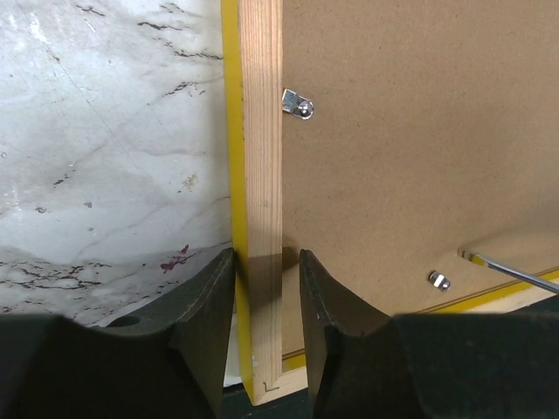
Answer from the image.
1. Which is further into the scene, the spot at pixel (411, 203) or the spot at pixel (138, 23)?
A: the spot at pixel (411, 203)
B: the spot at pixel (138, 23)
A
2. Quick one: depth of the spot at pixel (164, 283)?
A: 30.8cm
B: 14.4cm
B
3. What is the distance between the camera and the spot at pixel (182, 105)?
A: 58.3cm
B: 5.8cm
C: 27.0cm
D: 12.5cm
D
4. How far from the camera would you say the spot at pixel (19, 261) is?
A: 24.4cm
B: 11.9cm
B
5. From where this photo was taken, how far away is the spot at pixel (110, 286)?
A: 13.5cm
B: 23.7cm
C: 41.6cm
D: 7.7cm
A
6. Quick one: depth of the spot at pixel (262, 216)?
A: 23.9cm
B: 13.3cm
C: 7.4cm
B
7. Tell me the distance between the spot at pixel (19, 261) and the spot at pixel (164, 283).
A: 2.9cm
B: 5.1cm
B
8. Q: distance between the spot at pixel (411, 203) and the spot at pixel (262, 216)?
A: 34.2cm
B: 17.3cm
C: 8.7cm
C
